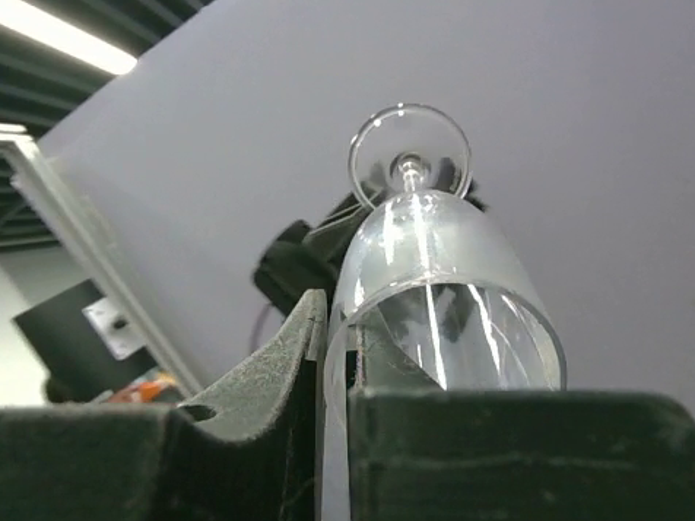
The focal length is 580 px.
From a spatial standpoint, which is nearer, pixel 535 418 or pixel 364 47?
pixel 535 418

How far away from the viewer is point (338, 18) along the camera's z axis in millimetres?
771

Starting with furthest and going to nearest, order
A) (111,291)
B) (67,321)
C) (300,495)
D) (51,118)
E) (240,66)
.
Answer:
(51,118) > (67,321) > (111,291) > (240,66) > (300,495)

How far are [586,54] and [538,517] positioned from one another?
0.791 metres

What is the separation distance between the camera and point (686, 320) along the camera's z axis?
0.734 m

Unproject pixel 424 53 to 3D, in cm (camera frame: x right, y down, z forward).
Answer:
(10.3, -27.8, 75.3)

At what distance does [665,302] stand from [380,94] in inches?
18.43

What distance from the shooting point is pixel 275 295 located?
0.498 m

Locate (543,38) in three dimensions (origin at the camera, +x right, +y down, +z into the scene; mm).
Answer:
(254, -286, 718)

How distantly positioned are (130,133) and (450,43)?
1.601 feet

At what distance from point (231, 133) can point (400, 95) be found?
251 millimetres

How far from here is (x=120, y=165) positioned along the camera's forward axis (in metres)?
0.876

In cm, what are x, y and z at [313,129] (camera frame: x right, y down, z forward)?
(-4.8, -18.5, 80.2)

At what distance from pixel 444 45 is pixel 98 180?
0.554 meters

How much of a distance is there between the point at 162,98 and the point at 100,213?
0.673 feet

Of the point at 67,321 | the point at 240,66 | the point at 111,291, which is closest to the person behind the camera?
the point at 240,66

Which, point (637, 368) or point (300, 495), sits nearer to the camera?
point (300, 495)

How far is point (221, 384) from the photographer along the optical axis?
88mm

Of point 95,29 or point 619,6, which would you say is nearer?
point 619,6

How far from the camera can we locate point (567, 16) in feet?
2.323

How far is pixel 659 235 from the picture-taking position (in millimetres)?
725

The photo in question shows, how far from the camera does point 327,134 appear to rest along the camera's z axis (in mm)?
799

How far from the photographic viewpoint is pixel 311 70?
0.790 metres
